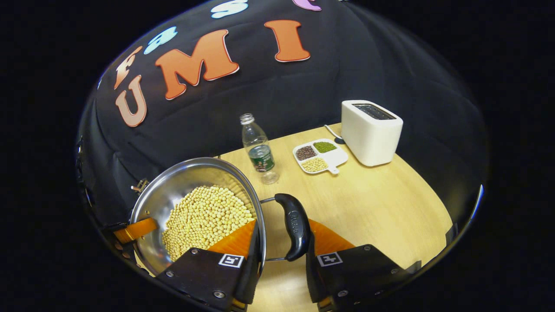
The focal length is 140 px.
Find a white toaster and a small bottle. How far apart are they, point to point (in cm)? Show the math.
White toaster: pixel (370, 125), depth: about 27.8 cm
Small bottle: pixel (255, 139), depth: about 29.9 cm
Difference in the image plane: about 28.2 cm
Depth difference = 29.9 - 27.8 = 2.1 cm
Total distance = sqrt(difference in the image plane^2 + depth difference^2) = sqrt(28.2^2 + 2.1^2) = 28.3 cm
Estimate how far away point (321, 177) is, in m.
0.374
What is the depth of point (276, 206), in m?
0.308
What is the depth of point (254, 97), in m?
0.533
